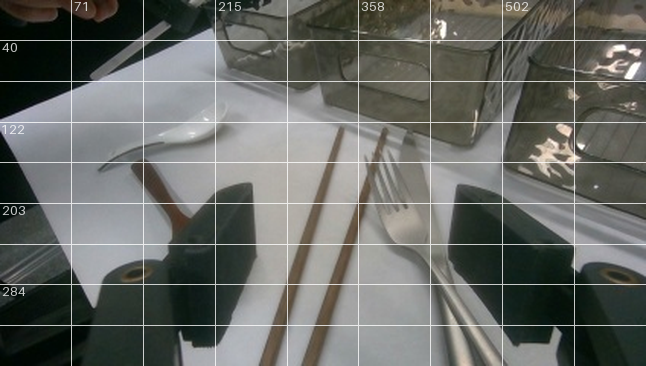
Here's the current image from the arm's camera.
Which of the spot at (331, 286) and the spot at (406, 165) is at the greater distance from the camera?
The spot at (406, 165).
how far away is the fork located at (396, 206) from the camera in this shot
Approximately 213 millimetres.
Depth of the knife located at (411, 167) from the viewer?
Approximately 239 millimetres.
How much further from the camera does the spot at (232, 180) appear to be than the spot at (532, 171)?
Approximately 57 millimetres.
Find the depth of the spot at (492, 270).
Approximately 81 millimetres.
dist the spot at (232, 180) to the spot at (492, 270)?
Approximately 221 millimetres.
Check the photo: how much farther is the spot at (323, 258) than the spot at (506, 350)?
Approximately 51 millimetres.
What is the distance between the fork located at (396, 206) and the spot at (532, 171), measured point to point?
Approximately 90 millimetres.
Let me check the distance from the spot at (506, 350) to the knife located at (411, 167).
Approximately 126 millimetres.
